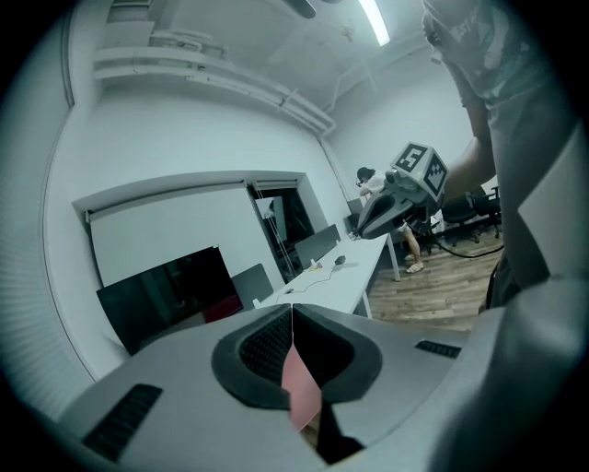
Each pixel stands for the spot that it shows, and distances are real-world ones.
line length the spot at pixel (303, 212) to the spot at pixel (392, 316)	163 centimeters
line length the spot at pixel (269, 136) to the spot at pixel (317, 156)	109 centimeters
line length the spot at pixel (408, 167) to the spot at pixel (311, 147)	250 centimeters
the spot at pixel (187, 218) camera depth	84 centimeters
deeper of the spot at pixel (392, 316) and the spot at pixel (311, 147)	the spot at pixel (311, 147)
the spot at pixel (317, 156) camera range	225 centimeters
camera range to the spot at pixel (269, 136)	148 centimeters
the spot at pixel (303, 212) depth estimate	193 centimeters
